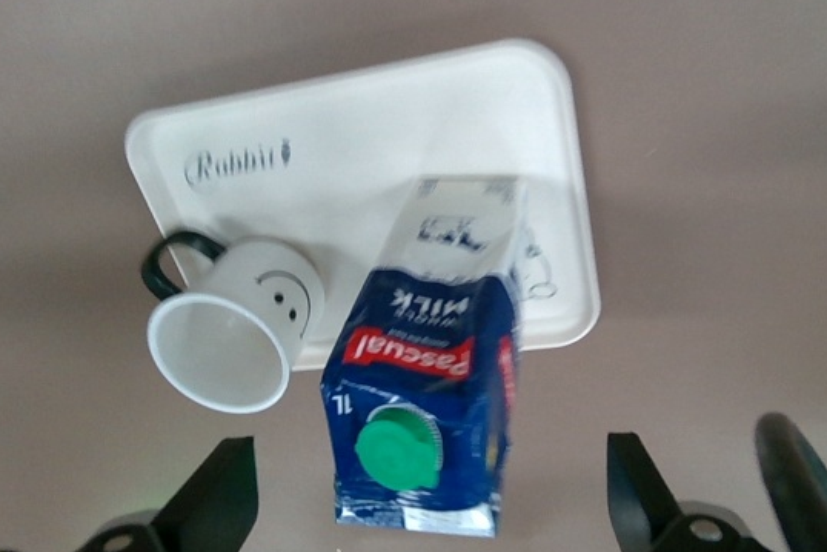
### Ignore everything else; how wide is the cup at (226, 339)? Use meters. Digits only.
0.099

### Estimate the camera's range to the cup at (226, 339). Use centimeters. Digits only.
42.2

